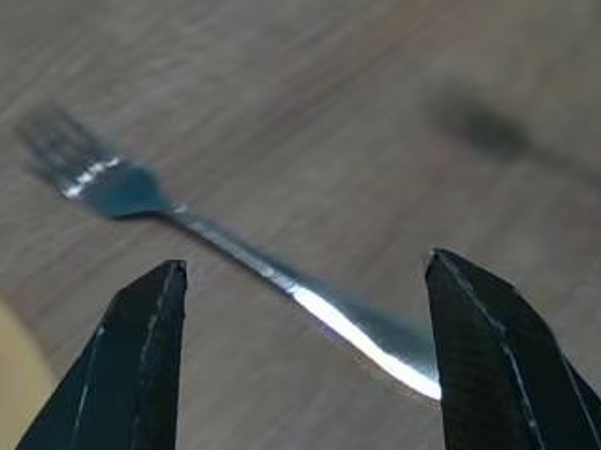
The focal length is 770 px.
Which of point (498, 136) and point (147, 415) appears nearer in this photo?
point (147, 415)

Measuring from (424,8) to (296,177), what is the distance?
0.111 m

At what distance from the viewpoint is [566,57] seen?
27.3 cm

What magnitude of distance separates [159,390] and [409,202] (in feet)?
0.488

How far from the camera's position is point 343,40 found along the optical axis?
280 mm

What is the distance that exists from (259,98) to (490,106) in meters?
0.075

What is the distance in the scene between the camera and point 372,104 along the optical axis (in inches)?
9.89

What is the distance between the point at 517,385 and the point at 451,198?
0.147 m

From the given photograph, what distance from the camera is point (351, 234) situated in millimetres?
210

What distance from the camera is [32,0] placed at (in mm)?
299

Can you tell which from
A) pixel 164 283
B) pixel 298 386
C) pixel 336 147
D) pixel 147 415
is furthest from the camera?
pixel 336 147

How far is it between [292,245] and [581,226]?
79mm

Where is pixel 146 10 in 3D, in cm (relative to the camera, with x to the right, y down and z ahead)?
(-6.1, -8.4, 29.4)

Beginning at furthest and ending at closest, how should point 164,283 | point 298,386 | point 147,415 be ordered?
point 298,386 > point 164,283 > point 147,415

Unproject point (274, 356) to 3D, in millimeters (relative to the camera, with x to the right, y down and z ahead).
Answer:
(-6, 31, 181)

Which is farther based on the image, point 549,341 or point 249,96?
point 249,96

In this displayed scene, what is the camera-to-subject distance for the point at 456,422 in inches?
3.53

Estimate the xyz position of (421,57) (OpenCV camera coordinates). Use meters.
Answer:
(0.042, -0.059, 0.272)

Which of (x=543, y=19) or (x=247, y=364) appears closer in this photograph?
(x=247, y=364)

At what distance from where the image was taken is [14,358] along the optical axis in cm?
16.1

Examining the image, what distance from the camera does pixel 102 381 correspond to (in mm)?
76

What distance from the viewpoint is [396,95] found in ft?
0.839
